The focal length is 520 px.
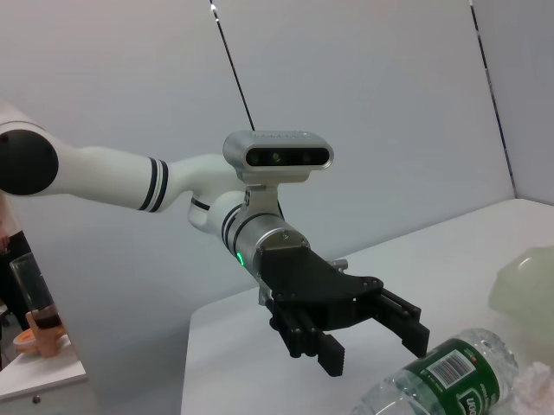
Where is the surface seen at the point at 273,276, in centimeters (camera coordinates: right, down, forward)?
(-0.8, 5.6, 42.9)

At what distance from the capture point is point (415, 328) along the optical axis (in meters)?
0.377

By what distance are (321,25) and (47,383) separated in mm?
819

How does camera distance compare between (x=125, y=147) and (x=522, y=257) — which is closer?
(x=522, y=257)

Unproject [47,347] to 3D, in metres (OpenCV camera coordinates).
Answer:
(-0.510, 0.302, 1.146)

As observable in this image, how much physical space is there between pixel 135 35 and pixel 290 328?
60.0 centimetres

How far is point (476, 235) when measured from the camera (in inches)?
31.91

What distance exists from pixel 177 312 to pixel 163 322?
0.030m

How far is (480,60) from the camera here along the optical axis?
87.9cm

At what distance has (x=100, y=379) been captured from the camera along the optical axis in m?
0.889

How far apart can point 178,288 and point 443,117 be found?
0.529 meters

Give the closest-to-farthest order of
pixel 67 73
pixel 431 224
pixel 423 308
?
pixel 423 308, pixel 67 73, pixel 431 224

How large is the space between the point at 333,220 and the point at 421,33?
13.35 inches

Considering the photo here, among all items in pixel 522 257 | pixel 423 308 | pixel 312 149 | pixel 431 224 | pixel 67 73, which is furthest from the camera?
pixel 431 224

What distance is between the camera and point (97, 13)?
79.0 cm

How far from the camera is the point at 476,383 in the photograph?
15.41 inches

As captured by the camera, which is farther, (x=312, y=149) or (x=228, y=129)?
(x=228, y=129)

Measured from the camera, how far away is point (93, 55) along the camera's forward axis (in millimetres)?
799

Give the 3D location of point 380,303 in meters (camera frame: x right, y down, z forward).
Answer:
(0.075, 0.072, 0.402)

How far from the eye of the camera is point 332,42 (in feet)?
2.769

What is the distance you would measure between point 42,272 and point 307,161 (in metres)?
0.557

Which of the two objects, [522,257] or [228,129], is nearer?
[522,257]

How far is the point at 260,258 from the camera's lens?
1.525ft
